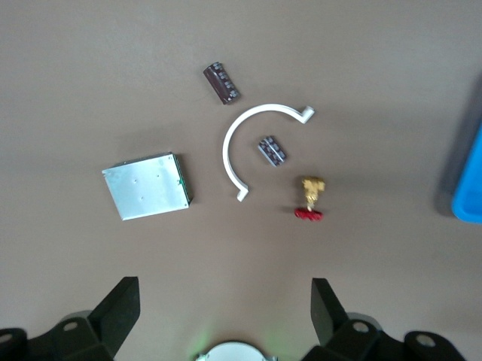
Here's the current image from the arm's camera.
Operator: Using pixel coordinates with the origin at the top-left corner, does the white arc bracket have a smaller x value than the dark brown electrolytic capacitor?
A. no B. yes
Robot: A
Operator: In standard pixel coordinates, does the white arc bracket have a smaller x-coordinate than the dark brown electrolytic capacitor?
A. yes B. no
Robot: B
